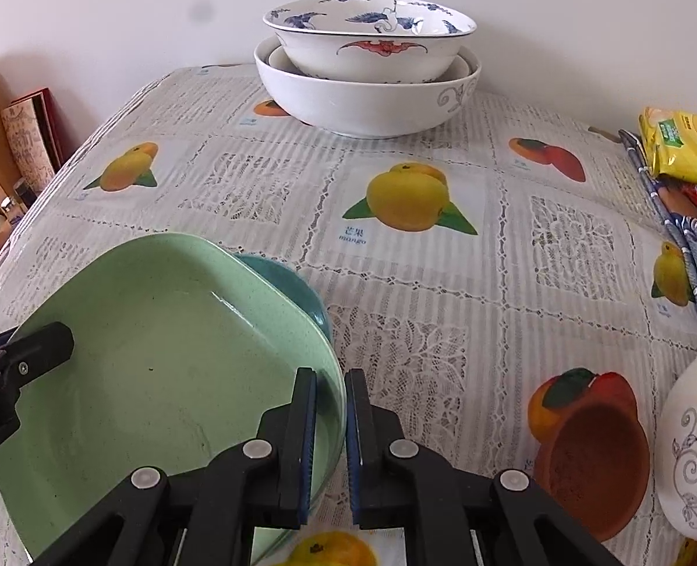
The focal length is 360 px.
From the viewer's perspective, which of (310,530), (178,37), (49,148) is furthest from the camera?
(49,148)

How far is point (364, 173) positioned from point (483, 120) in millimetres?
167

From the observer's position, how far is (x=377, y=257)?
21.6 centimetres

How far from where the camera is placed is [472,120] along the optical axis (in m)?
0.318

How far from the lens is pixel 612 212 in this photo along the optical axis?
0.249 m

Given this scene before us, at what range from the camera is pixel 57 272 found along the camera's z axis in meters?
0.205

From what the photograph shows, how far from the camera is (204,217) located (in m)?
0.232

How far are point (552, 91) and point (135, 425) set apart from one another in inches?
20.17

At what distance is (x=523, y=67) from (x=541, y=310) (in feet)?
1.052

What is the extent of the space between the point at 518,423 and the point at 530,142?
0.886 ft

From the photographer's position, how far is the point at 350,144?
11.17 inches

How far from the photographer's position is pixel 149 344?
15.1 centimetres

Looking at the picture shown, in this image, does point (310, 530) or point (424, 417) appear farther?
point (424, 417)

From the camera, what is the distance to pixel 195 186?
9.92 inches

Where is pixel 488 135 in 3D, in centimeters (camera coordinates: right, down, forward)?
(13.4, -14.0, 30.2)

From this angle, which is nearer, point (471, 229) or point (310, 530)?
point (310, 530)

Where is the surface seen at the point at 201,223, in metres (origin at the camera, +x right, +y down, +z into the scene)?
(-0.100, -0.041, 0.229)

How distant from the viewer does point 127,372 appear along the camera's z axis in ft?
0.474

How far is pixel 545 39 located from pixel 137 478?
491mm

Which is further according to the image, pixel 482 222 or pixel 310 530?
pixel 482 222

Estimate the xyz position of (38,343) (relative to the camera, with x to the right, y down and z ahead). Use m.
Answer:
(-0.132, 0.026, 0.110)

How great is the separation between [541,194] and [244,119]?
0.272 meters

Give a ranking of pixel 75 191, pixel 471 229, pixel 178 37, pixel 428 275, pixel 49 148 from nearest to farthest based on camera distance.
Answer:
pixel 428 275 < pixel 471 229 < pixel 75 191 < pixel 178 37 < pixel 49 148
